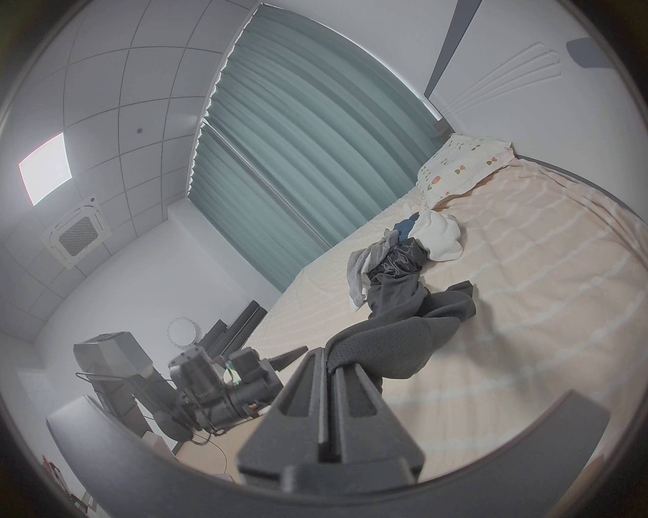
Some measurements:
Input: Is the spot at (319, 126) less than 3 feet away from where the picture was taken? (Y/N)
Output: N.
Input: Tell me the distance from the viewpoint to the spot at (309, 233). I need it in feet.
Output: 7.3 feet, roughly.
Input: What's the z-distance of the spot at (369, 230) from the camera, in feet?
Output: About 4.0 feet from the camera.
